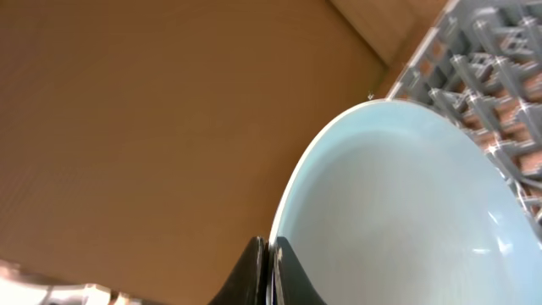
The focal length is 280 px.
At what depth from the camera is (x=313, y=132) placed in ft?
1.925

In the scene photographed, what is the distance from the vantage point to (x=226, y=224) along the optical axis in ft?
1.842

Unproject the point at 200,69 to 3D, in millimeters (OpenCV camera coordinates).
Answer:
(-123, -143, 471)

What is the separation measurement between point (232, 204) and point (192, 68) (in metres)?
0.270

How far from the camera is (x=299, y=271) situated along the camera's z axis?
6.8cm

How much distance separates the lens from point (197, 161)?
509 mm

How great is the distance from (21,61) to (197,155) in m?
0.281

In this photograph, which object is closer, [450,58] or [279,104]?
[450,58]

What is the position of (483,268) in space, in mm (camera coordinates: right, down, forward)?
(107, 59, 138)

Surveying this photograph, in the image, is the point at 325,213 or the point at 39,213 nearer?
the point at 325,213

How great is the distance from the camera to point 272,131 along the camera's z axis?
0.551 meters

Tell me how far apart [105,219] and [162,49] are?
1.004 feet

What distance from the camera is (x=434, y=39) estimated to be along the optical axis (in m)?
0.413

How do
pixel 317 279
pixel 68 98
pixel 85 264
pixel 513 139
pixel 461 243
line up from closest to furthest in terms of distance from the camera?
pixel 317 279 → pixel 461 243 → pixel 513 139 → pixel 68 98 → pixel 85 264

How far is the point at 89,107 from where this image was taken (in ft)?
1.390

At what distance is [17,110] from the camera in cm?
39.1

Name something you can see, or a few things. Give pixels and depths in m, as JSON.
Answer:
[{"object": "pale blue dish", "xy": [397, 211], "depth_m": 0.138}]

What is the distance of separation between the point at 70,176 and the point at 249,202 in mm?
313
